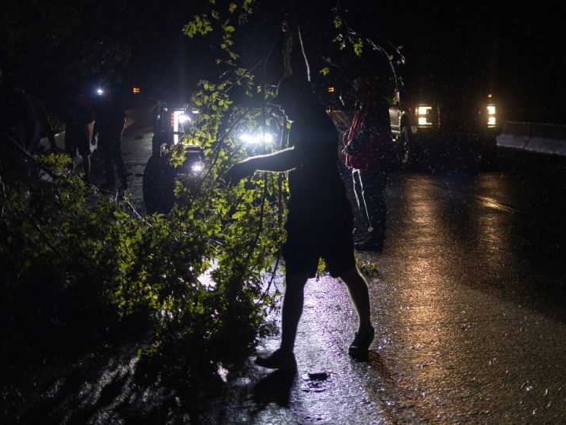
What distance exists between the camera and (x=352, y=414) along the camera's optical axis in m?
4.06

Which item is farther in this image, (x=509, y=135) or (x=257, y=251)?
(x=509, y=135)

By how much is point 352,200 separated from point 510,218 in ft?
9.32

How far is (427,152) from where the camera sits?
57.0ft

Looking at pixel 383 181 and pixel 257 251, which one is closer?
pixel 257 251

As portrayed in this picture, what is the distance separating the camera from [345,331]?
544 centimetres

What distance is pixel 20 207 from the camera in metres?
5.67

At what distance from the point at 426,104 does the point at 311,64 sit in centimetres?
846

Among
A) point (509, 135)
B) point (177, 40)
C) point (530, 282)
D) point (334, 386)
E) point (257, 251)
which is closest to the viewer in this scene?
point (334, 386)

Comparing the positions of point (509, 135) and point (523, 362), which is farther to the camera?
point (509, 135)

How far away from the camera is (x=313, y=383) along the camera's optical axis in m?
4.50

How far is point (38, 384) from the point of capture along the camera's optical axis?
456 cm

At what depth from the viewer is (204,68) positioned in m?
11.8

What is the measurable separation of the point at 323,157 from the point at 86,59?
392 centimetres

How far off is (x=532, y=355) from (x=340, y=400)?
1366 millimetres

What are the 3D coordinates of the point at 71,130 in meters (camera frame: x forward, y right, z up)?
(12.82, -3.42, 1.33)

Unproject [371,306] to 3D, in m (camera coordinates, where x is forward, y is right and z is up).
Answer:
(6.01, 0.68, -0.72)

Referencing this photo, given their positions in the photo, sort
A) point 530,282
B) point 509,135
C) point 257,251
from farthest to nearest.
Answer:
point 509,135
point 530,282
point 257,251

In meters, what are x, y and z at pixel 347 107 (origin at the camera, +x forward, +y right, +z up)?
(8.65, 0.72, 1.16)

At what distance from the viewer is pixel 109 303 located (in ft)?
18.2

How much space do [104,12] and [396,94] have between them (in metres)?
2.98

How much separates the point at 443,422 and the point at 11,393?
7.82 feet

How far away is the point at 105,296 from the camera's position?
18.3 feet
